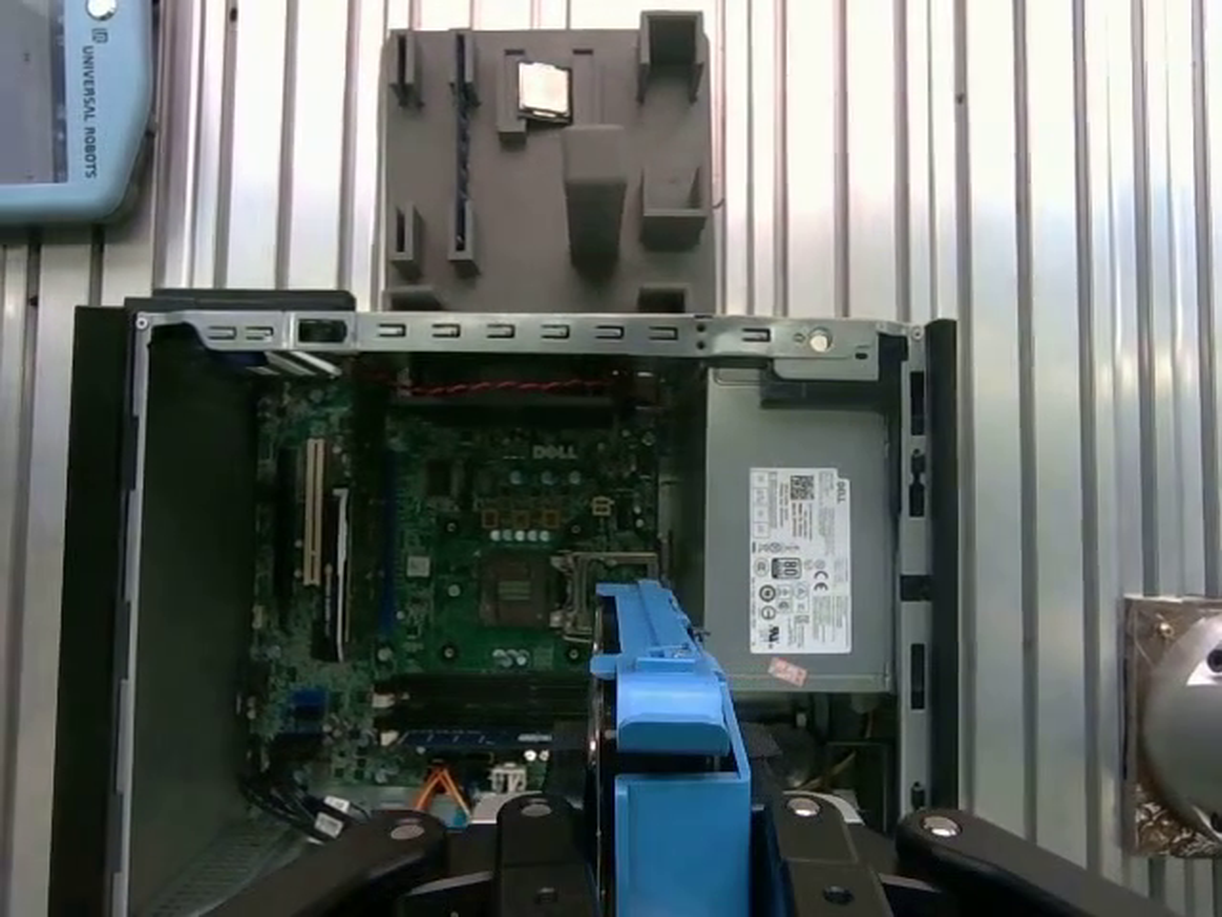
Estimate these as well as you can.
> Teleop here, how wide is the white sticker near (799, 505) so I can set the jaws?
42 mm.
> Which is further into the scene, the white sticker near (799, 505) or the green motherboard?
The green motherboard.
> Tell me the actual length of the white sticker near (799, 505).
77 mm.
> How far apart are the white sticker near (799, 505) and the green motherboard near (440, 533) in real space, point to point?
228 mm.
